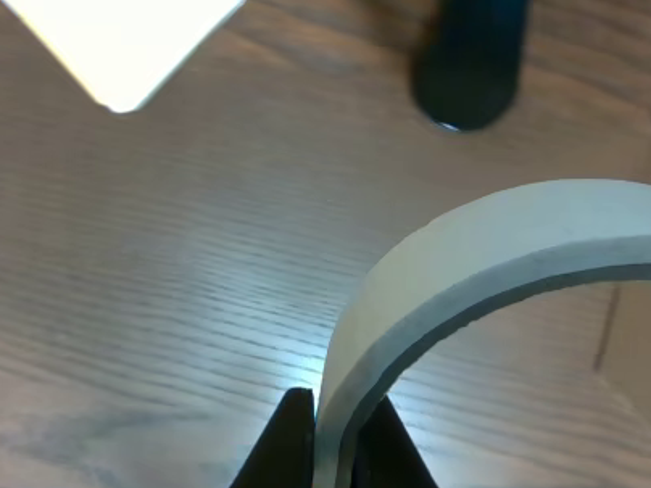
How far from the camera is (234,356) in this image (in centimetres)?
27.0

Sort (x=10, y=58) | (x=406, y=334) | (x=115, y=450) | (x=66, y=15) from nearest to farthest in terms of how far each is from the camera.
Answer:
(x=406, y=334) < (x=66, y=15) < (x=10, y=58) < (x=115, y=450)

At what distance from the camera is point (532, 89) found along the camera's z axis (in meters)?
0.237

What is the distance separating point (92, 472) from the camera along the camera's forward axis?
288 millimetres

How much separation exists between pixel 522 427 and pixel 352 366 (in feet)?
0.772

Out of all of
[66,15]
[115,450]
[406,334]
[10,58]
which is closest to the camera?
[406,334]

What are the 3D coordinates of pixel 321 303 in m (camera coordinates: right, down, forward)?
(-0.002, 0.030, 0.262)

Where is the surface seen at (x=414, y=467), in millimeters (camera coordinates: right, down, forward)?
(11, 28, 66)

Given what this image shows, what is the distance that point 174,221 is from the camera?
0.841 feet

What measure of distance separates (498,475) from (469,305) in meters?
0.253

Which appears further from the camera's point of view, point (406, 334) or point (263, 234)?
point (263, 234)

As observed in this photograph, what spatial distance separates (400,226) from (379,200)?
16 millimetres

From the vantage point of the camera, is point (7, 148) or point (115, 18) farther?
point (7, 148)

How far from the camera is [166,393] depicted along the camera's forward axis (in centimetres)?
27.6

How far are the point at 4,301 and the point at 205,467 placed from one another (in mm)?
136

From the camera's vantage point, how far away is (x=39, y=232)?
10.24 inches

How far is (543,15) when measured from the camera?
9.03 inches

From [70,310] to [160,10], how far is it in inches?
6.05

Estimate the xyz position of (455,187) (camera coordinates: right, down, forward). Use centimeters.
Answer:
(6.2, -2.7, 24.8)

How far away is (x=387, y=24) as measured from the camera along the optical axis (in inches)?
9.17

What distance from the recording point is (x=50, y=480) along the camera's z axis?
291mm

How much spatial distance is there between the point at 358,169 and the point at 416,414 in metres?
0.131
